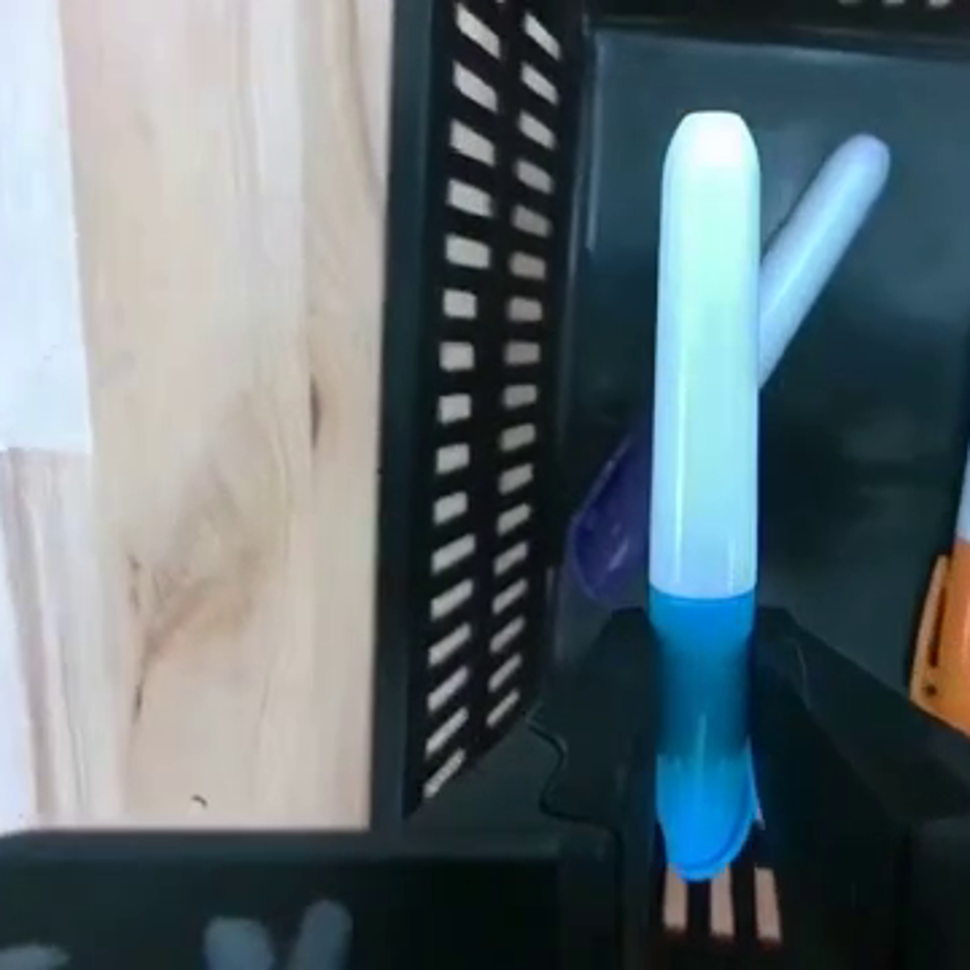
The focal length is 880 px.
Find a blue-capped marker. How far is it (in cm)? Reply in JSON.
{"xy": [709, 192], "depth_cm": 9.0}
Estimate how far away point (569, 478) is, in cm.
15.7
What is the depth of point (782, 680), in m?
0.086
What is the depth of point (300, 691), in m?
0.174
